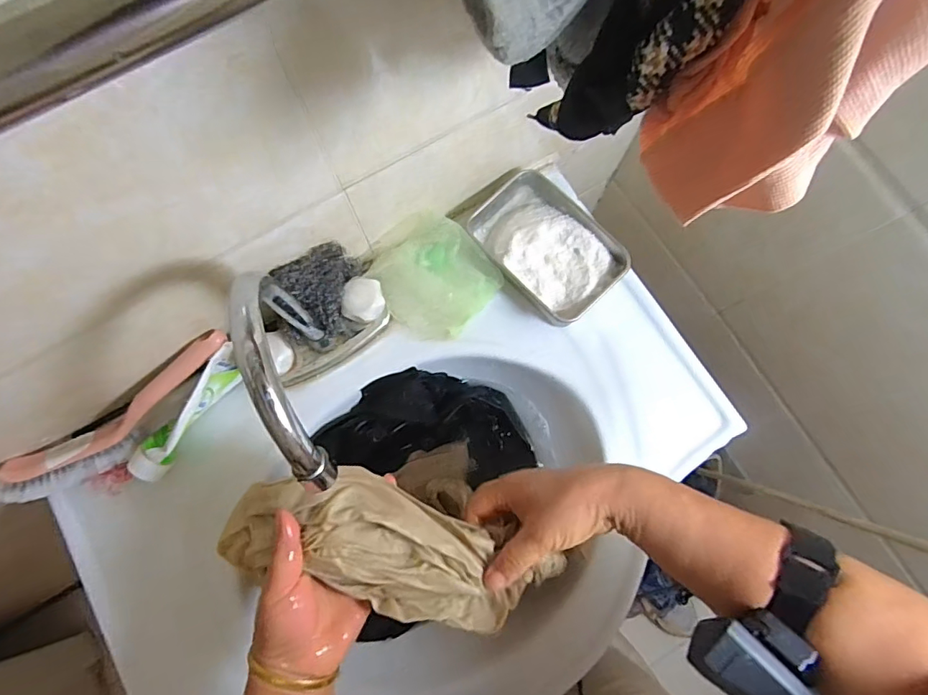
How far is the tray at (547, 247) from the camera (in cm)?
51.2
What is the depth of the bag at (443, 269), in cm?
50.3
